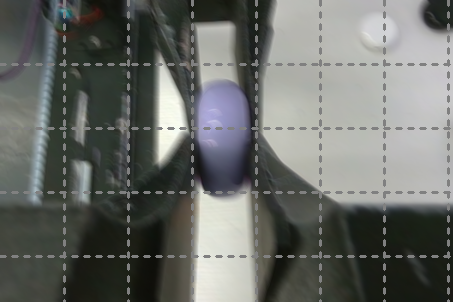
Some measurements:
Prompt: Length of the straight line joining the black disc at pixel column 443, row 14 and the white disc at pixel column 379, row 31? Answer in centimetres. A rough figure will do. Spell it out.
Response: Eight centimetres

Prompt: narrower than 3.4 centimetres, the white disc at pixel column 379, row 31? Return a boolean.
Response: False

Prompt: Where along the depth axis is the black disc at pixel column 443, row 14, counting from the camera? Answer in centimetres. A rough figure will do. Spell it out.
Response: Forty-five centimetres

